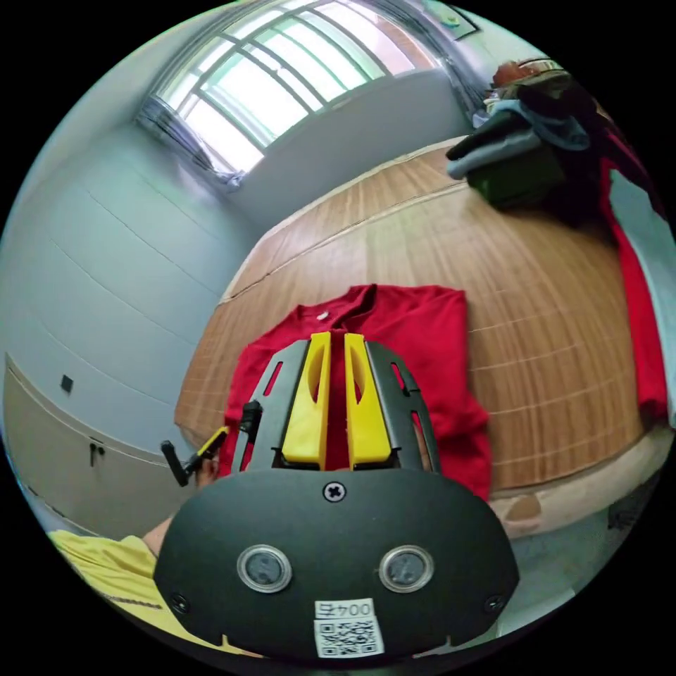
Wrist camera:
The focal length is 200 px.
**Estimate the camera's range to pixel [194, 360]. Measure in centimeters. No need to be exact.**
approximately 114 cm

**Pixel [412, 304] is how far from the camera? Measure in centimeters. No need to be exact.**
approximately 41 cm

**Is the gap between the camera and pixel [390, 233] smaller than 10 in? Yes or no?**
no

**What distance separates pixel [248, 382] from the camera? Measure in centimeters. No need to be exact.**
approximately 61 cm

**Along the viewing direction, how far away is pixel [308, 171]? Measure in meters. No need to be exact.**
approximately 1.76 m

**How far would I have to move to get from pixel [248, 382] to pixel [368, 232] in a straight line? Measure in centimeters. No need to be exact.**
approximately 70 cm

